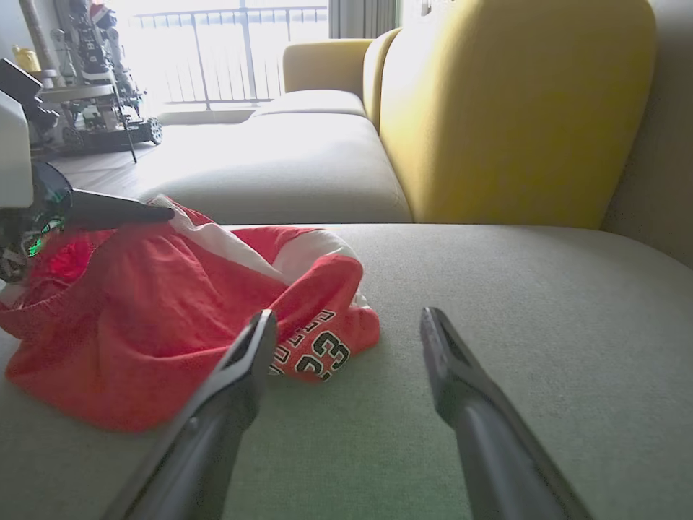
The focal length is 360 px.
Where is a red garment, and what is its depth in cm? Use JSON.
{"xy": [131, 308], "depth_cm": 23.4}
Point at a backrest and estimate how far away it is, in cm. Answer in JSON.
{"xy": [519, 74], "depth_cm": 45.7}
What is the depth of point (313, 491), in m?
0.183
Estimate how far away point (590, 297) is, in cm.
31.5
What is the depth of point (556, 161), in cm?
49.2
